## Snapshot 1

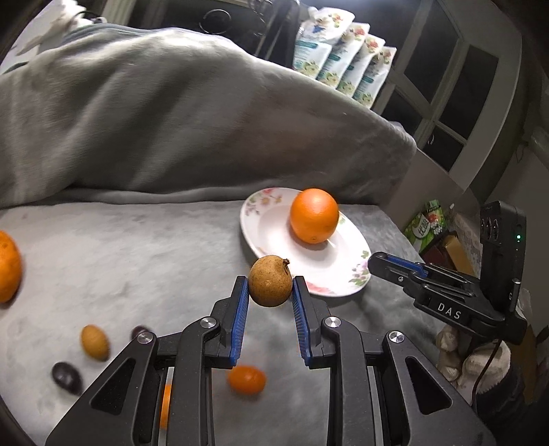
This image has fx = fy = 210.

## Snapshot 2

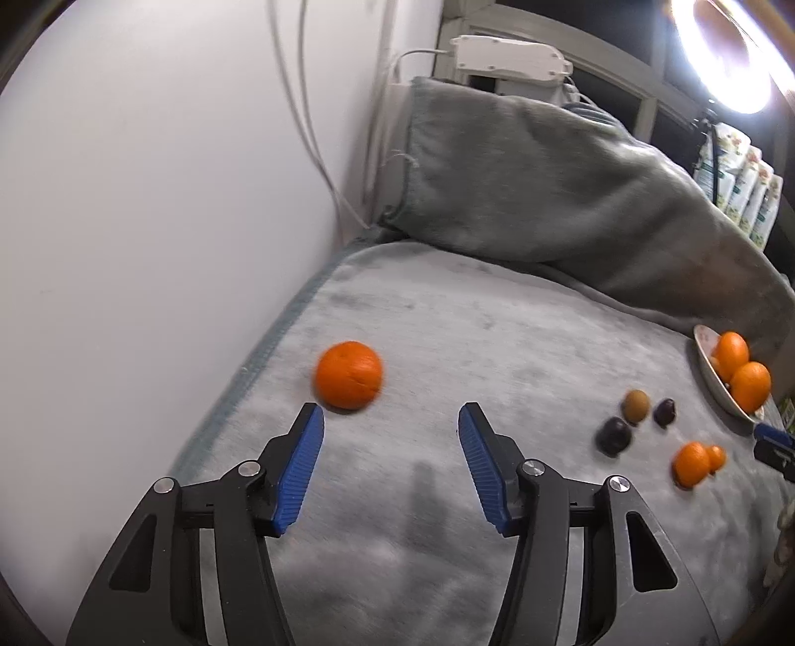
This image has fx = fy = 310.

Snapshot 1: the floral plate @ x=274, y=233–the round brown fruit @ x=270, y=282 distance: 6.2 inches
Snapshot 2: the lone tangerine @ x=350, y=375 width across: 1.5 inches
